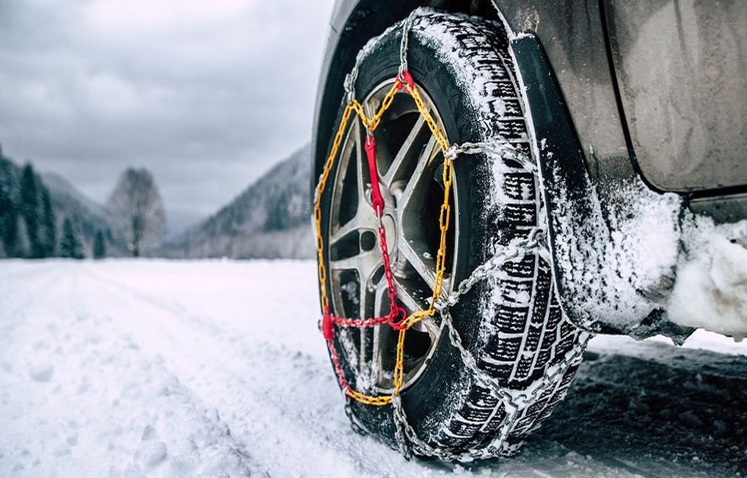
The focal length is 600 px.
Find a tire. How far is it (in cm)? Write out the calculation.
Position in the image: (483, 225)
Endpoints: (458, 15), (489, 455)
Size in the image = √((489 − 458)² + (455 − 15)²) = 441 px
Physical size ≈ 58.5 cm
Depth = focal length × physical size ÷ size in the image = 600 × 58.5 ÷ 441 = 79.6 cm
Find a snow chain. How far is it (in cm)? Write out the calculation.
Position in the image: (437, 299)
Endpoints: (403, 22), (467, 460)
Size in the image = √((467 − 403)² + (460 − 22)²) = 443 px
Physical size ≈ 62.9 cm
Depth = focal length × physical size ÷ size in the image = 600 × 62.9 ÷ 443 = 85.2 cm
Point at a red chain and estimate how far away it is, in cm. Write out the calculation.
Position in the image: (391, 290)
Endpoints: (346, 391), (371, 135)
Size in the image = √((371 − 346)² + (391 − 135)²) = 257 px
Physical size ≈ 43.2 cm
Depth = focal length × physical size ÷ size in the image = 600 × 43.2 ÷ 257 = 100.9 cm
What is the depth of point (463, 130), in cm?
80.9
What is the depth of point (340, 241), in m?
1.196
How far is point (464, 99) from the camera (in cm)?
80.5
